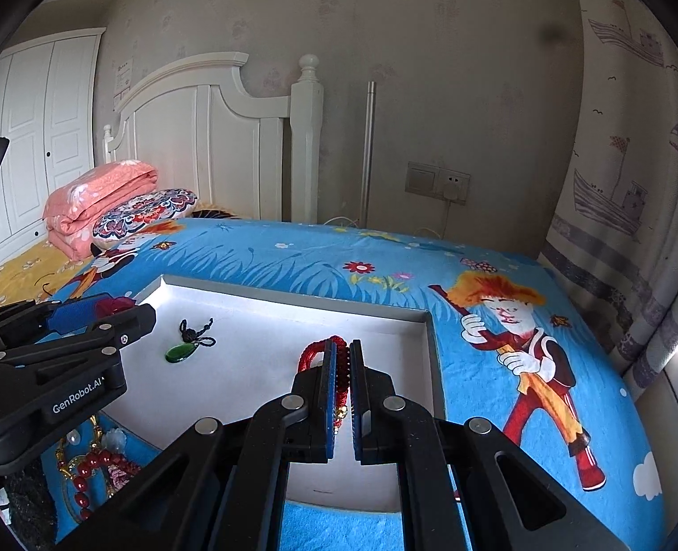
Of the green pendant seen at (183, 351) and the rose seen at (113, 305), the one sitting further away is the green pendant.
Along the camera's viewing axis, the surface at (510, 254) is 449 mm out.
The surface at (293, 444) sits 62 mm from the camera.
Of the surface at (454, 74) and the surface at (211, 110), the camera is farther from the surface at (211, 110).
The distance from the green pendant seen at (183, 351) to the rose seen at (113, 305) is 86 mm.
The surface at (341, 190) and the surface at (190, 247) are 521 mm apart.
